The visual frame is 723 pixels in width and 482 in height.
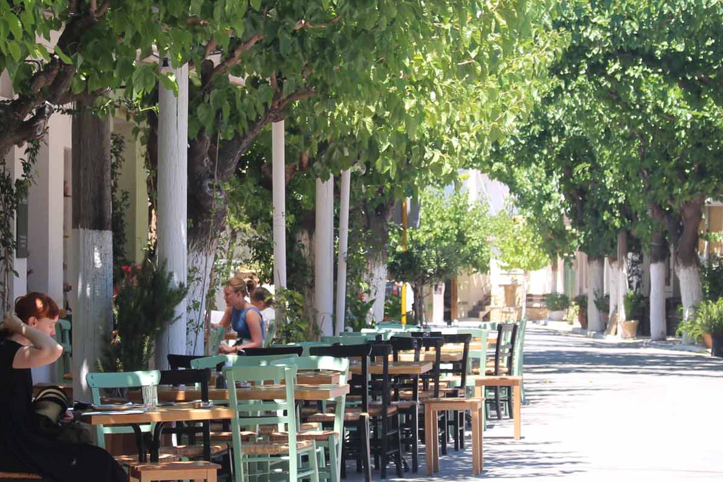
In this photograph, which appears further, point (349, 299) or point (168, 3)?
point (349, 299)

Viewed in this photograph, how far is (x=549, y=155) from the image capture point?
147 feet

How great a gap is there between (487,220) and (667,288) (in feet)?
26.1

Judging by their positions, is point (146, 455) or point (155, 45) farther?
point (155, 45)

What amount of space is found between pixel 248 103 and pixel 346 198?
7121 millimetres

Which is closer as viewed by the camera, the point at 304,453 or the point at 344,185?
the point at 304,453

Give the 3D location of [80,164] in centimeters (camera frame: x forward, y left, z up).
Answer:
(1510, 264, 72)

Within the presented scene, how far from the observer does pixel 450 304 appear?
6191 centimetres

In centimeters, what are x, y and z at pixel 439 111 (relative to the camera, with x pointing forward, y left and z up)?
(2050, -99, 163)

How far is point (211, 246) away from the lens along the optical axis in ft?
56.7

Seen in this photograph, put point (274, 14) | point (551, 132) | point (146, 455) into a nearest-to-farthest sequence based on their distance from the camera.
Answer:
point (146, 455)
point (274, 14)
point (551, 132)

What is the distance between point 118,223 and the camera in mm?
22008

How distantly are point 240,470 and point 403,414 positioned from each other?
5767 millimetres

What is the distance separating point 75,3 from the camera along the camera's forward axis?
12292 millimetres

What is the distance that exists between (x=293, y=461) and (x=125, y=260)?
1021 cm

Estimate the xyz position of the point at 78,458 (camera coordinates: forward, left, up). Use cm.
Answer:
(928, 162, -125)

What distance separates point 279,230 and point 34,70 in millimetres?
7125

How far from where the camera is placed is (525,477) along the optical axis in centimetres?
1362

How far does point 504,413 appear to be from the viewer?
2090 centimetres

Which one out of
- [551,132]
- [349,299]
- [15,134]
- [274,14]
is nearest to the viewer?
[15,134]

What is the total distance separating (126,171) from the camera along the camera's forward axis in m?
26.3

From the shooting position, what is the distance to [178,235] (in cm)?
1521

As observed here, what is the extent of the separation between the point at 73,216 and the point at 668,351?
30.5 meters
